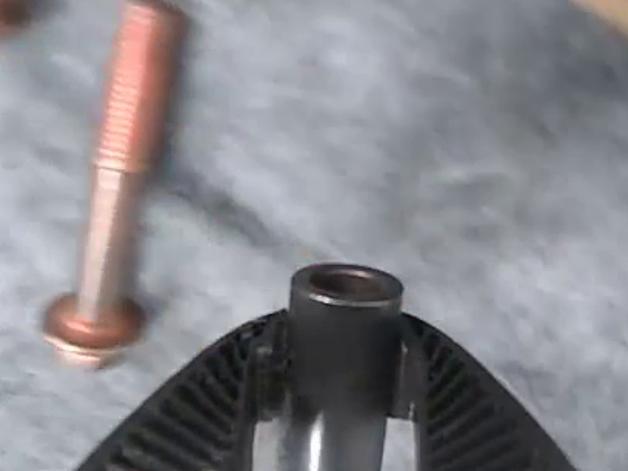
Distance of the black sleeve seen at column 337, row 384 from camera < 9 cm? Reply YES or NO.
NO
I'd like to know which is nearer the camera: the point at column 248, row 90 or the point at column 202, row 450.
point at column 202, row 450
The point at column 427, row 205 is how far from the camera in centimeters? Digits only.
13.9
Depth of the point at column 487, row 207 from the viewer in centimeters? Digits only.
13.8
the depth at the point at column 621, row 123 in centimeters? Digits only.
12.6
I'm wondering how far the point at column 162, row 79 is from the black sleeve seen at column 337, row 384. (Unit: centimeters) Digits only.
6.2
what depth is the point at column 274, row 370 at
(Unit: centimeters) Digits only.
11.6
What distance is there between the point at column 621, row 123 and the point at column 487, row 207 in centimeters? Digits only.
2.9
